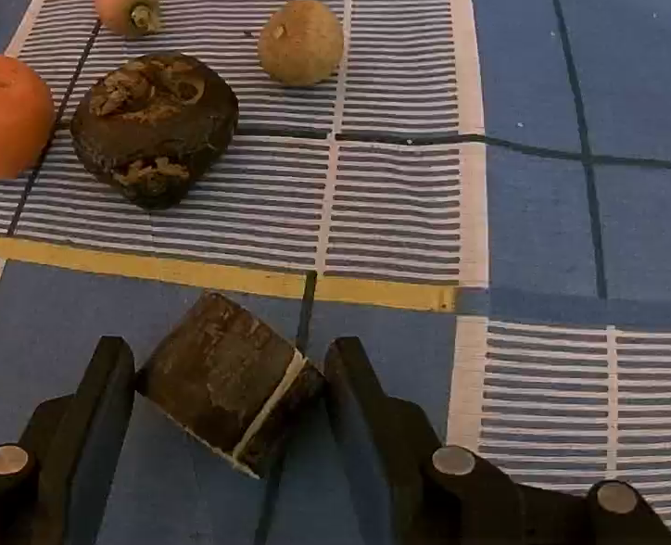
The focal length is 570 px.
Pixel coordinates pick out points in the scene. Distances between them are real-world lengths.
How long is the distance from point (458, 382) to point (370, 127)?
2.98 inches

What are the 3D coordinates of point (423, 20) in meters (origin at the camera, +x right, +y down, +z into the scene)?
(0.032, -0.081, 0.174)

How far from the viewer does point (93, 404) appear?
84mm

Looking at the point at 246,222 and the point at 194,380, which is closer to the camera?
the point at 194,380

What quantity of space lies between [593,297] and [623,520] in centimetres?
7.8

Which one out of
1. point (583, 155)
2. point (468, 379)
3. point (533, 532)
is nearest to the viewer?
point (533, 532)

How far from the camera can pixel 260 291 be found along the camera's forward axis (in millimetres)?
143

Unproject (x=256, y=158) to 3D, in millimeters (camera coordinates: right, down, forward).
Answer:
(-22, -32, 158)

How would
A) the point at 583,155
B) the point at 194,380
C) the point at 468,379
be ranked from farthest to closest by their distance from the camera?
1. the point at 583,155
2. the point at 468,379
3. the point at 194,380

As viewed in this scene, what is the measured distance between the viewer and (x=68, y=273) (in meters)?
0.147

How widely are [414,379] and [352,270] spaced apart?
3.2 centimetres

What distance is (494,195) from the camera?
5.90 inches

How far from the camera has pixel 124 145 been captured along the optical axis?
0.451ft

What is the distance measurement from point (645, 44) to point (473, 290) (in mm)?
113

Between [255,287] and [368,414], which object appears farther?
[255,287]

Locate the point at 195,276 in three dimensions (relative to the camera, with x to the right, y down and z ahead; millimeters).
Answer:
(-36, 1, 146)

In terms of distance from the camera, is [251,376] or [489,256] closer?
[251,376]

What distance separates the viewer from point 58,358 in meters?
0.137

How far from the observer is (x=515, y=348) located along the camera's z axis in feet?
0.439

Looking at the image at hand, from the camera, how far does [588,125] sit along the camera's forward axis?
0.156m

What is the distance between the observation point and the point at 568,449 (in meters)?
0.123

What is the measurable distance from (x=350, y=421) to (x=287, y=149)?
0.089m

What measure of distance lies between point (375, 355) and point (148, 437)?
0.190 feet
